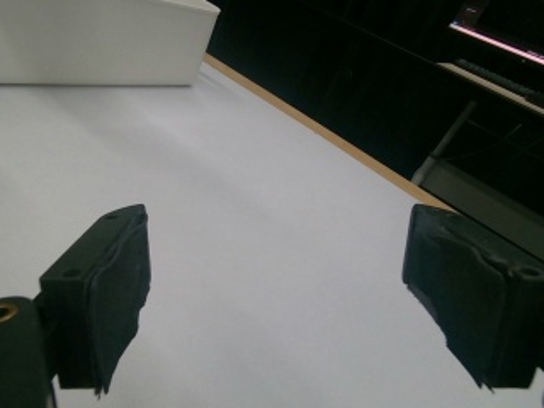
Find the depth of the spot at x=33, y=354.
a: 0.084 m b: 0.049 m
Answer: b: 0.049 m
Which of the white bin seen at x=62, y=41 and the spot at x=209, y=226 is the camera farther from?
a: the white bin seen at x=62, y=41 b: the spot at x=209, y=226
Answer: a: the white bin seen at x=62, y=41
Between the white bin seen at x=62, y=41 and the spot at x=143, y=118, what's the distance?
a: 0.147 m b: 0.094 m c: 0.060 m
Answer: b: 0.094 m
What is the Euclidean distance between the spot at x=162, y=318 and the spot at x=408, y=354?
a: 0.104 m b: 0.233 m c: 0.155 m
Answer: c: 0.155 m
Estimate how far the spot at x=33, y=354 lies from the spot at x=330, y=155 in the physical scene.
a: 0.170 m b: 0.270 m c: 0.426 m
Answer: c: 0.426 m
